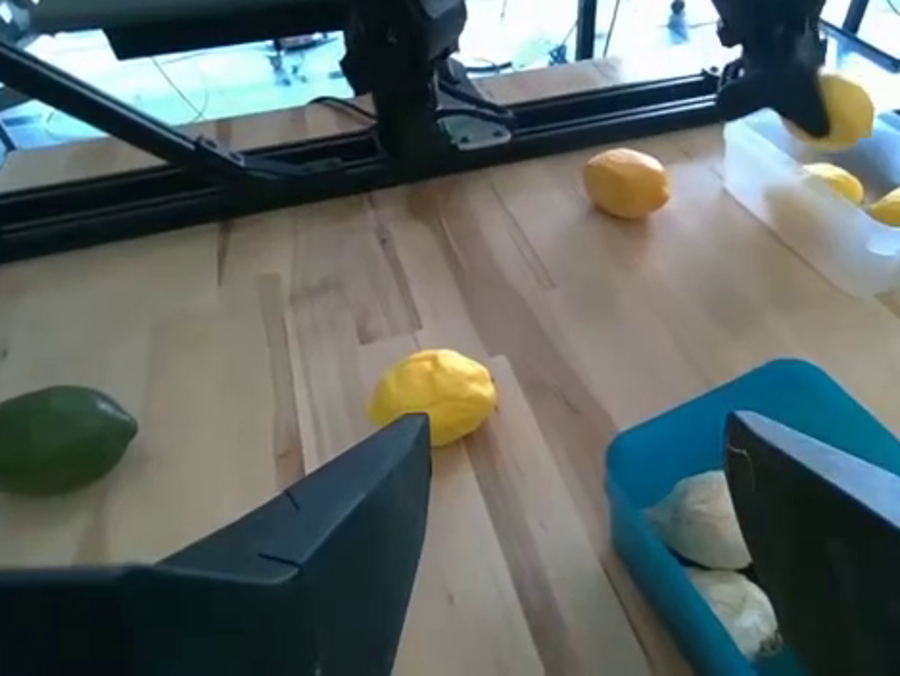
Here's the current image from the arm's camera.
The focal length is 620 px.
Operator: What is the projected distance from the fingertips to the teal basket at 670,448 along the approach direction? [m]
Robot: 0.168 m
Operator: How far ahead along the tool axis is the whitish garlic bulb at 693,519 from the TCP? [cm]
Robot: 13.1 cm
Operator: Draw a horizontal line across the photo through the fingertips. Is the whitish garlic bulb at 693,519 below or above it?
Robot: below
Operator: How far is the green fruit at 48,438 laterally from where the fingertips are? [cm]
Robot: left by 25.4 cm
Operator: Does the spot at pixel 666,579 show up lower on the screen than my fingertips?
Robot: yes
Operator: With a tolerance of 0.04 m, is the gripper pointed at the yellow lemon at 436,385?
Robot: no
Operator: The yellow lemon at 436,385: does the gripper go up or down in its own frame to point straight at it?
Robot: down
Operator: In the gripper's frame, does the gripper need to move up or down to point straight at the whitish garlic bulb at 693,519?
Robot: down
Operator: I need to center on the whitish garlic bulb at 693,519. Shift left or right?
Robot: right
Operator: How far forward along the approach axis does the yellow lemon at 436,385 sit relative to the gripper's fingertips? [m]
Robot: 0.203 m
